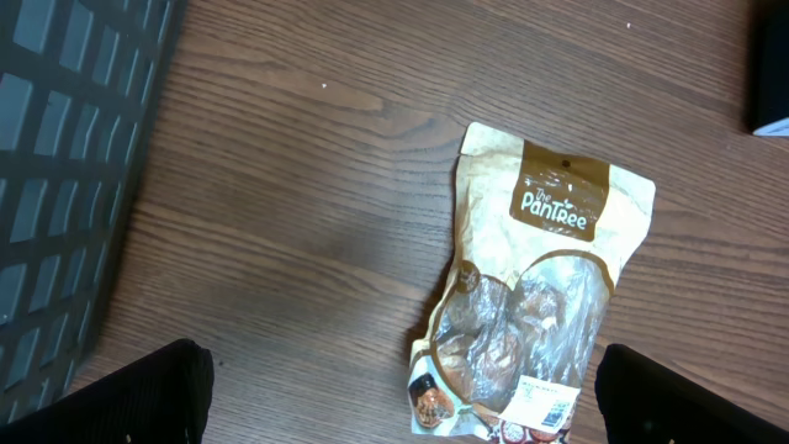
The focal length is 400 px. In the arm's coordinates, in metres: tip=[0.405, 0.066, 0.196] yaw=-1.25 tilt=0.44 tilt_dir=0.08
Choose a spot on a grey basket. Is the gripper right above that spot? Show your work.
Grey basket: pixel (86, 48)
Spot straight below the gripper: (361, 259)
Offset right in the picture ≈ -0.125 m
Offset up in the picture ≈ 0.106 m
Picture right, in the arm's axes = (cos(yaw), sin(yaw)) = (cos(-1.25), sin(-1.25)) = (0.315, -0.949)
Picture up, in the arm's axes = (-sin(yaw), cos(yaw)) = (0.949, 0.315)
Move = offset right * picture right + offset up * picture up = -0.125 * (0.315, -0.949) + 0.106 * (0.949, 0.315) = (0.061, 0.152) m
New position = tip + move = (0.405, 0.066) + (0.061, 0.152) = (0.466, 0.218) m
Distance to move = sqrt(0.061^2 + 0.152^2) = 0.164 m
Lined up (within 0.02 m)? 0.164 >= 0.02, so no
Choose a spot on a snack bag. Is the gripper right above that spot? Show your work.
Snack bag: pixel (555, 209)
Spot straight below the gripper: (361, 259)
Offset right in the picture ≈ 0.138 m
Offset up in the picture ≈ 0.039 m
Picture right, in the arm's axes = (cos(yaw), sin(yaw)) = (cos(-1.25), sin(-1.25)) = (0.315, -0.949)
Picture up, in the arm's axes = (-sin(yaw), cos(yaw)) = (0.949, 0.315)
Move = offset right * picture right + offset up * picture up = 0.138 * (0.315, -0.949) + 0.039 * (0.949, 0.315) = (0.080, -0.119) m
New position = tip + move = (0.405, 0.066) + (0.080, -0.119) = (0.485, -0.053) m
Distance to move = sqrt(0.080^2 + (-0.119)^2) = 0.143 m
Lined up (within 0.02 m)? 0.143 >= 0.02, so no
